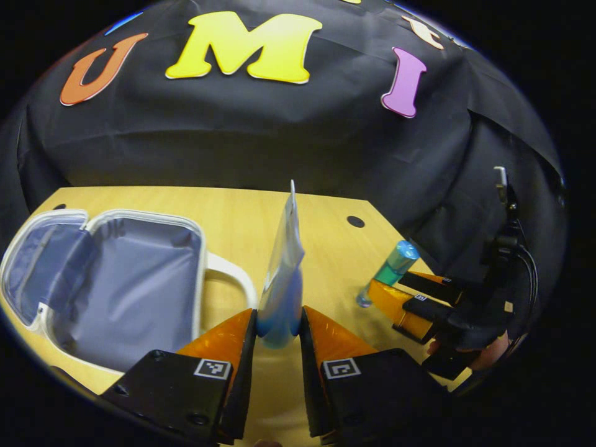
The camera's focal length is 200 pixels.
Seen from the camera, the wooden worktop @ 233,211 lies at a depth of 0.416 meters.
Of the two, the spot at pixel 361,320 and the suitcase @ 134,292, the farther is the spot at pixel 361,320.
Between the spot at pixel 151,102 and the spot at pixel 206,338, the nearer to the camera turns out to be the spot at pixel 206,338.
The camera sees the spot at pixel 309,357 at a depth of 0.076 meters.
